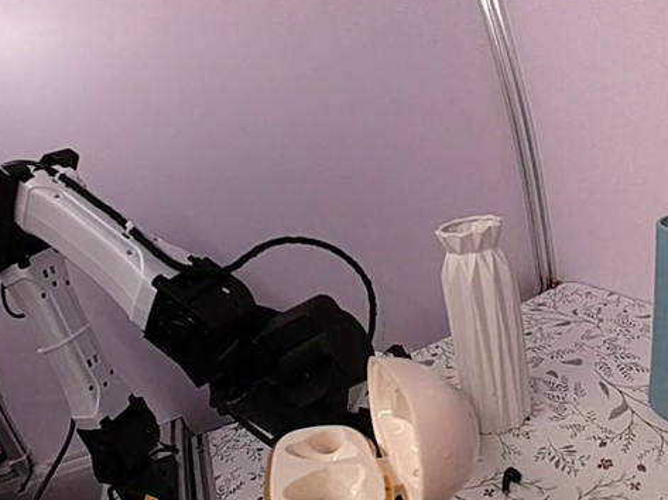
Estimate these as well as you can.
**Question:** Does hugging the left side of the frame give more or less clearance from the white ribbed vase than hugging the right side?
[a] more [b] less
**Answer:** a

**Question:** To slide the white ribbed vase away from the centre of the photo, which side of it should you push on, right or left?
[a] left [b] right
**Answer:** a

**Question:** Would the lid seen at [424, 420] need a longer hook than the white ribbed vase to pull it in to the camera?
[a] yes [b] no
**Answer:** b

